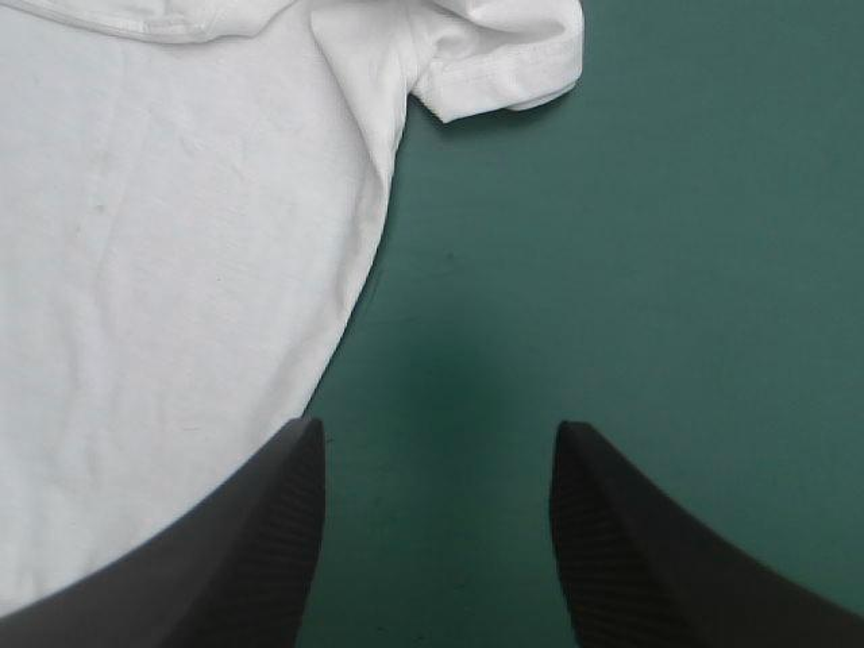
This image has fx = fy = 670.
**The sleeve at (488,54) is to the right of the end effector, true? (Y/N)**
Y

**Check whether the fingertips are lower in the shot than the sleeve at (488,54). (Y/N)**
Y

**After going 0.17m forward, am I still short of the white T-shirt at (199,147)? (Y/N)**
Y

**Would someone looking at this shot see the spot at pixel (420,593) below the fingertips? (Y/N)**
Y

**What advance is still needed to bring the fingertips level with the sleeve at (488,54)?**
About 223mm

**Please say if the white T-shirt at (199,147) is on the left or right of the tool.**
Left

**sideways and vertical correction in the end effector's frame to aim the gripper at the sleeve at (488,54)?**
24mm to the right; 67mm up

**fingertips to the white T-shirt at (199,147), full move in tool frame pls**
114mm to the left; 24mm up; 225mm forward

